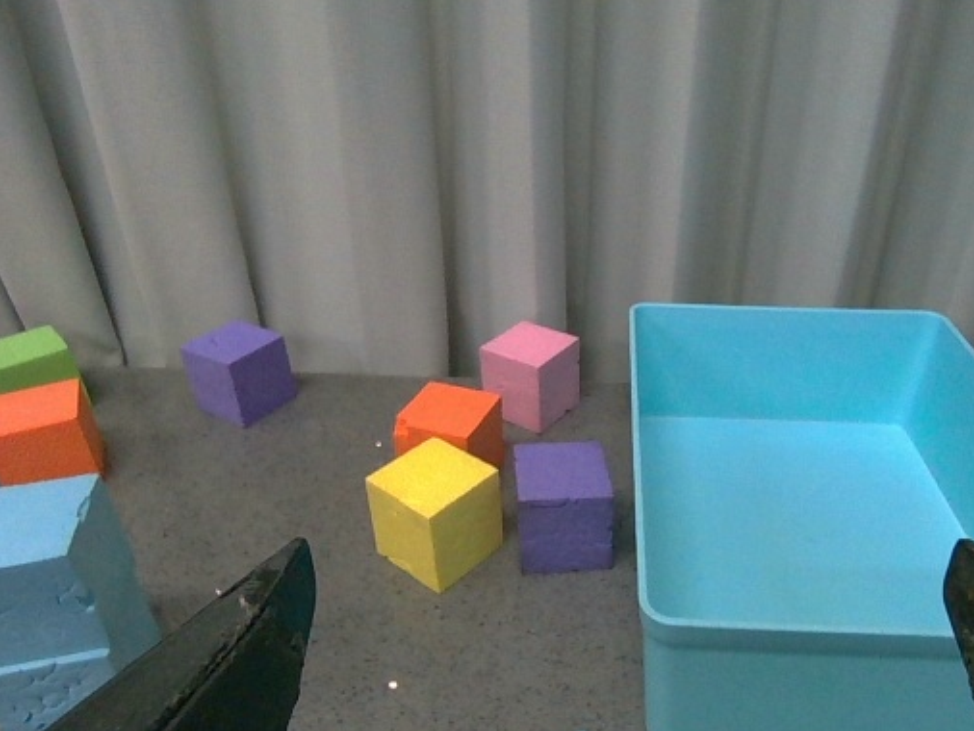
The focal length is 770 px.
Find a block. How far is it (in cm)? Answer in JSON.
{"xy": [437, 514], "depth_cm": 44.2}
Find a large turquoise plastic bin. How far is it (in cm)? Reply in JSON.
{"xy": [822, 447], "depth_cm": 60.1}
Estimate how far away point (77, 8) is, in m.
0.54
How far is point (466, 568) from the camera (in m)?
0.48
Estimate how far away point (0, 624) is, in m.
0.34
